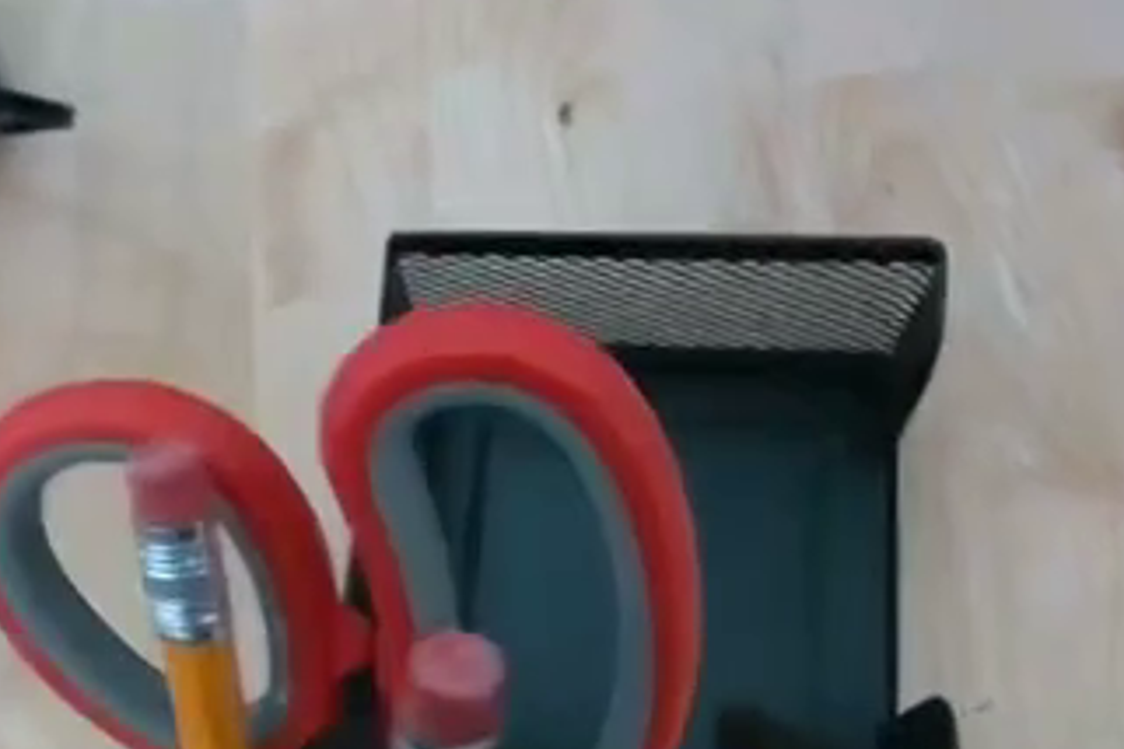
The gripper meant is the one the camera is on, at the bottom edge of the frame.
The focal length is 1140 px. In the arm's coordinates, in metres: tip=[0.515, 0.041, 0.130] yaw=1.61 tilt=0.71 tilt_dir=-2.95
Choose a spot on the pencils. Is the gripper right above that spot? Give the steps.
Pencils: at (197, 663)
Going straight down, the gripper lands at: (541, 744)
Error right in the picture ≈ -0.030 m
Error up in the picture ≈ 0.005 m
Picture right, in the arm's axes = (cos(yaw), sin(yaw)) = (cos(1.61), sin(1.61)) = (-0.039, 0.999)
Picture up, in the arm's axes = (-sin(yaw), cos(yaw)) = (-0.999, -0.039)
Move = error right × picture right + error up × picture up = -0.030 × (-0.039, 0.999) + 0.005 × (-0.999, -0.039) = (-0.004, -0.030) m
Goal = tip + move = (0.515, 0.041) + (-0.004, -0.030) = (0.511, 0.011) m
Distance to move = √((-0.004)² + (-0.030)²) = 0.030 m
Lined up (within 0.02 m)? 0.030 ≥ 0.02, so no
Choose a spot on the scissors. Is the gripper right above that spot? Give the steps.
Scissors: at (498, 572)
Going straight down, the gripper lands at: (541, 744)
Error right in the picture ≈ -0.014 m
Error up in the picture ≈ 0.060 m
Picture right, in the arm's axes = (cos(yaw), sin(yaw)) = (cos(1.61), sin(1.61)) = (-0.039, 0.999)
Picture up, in the arm's axes = (-sin(yaw), cos(yaw)) = (-0.999, -0.039)
Move = error right × picture right + error up × picture up = -0.014 × (-0.039, 0.999) + 0.060 × (-0.999, -0.039) = (-0.059, -0.016) m
Goal = tip + move = (0.515, 0.041) + (-0.059, -0.016) = (0.456, 0.025) m
Distance to move = √((-0.059)² + (-0.016)²) = 0.061 m
Lined up (within 0.02 m)? 0.061 ≥ 0.02, so no
